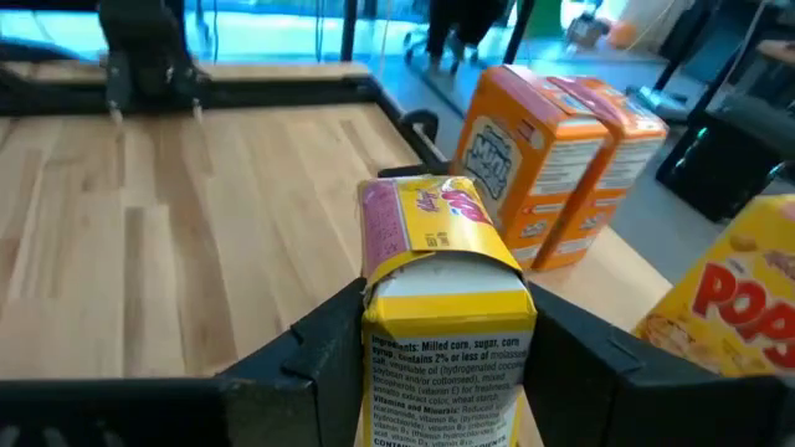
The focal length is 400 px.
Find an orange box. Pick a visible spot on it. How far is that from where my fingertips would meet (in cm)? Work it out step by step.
Where the fingertips would meet: at (444, 292), depth ≈ 10.9 cm
Orange box: at (534, 135), depth ≈ 21.2 cm
Forward = object depth - fingertip depth = 21.2 - 10.9 = 10.3 cm
Right of the fingertips ≈ 5.8 cm
Down from the fingertips ≈ -6.5 cm
Total distance = sqrt(forward^2 + right^2 + down^2) = sqrt(10.3^2 + 5.8^2 + (-6.5)^2) = 13.5 cm
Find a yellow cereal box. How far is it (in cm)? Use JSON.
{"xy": [722, 320], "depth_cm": 21.0}
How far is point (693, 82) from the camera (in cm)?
354.7
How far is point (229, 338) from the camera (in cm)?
37.1
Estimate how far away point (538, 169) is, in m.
0.214
